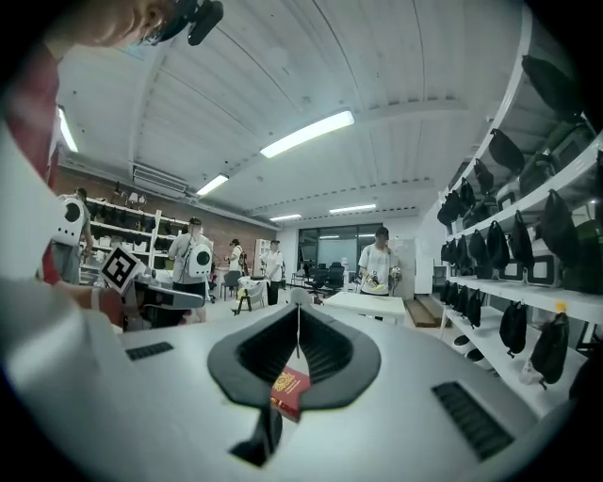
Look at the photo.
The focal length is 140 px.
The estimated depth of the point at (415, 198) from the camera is 321 centimeters.
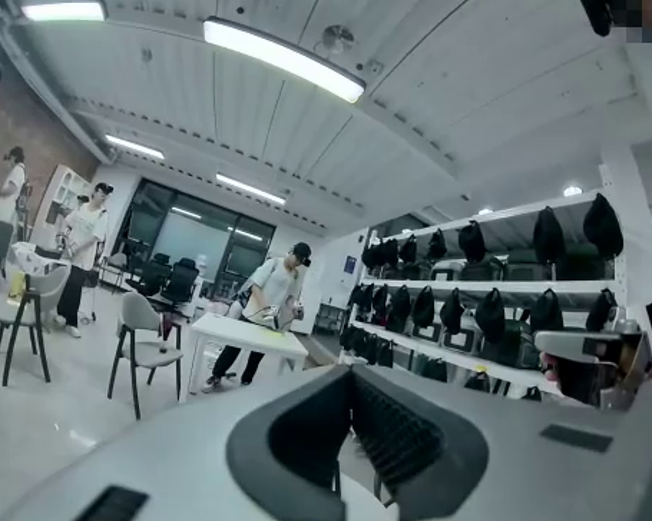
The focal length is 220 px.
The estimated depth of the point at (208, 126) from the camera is 253 centimeters.
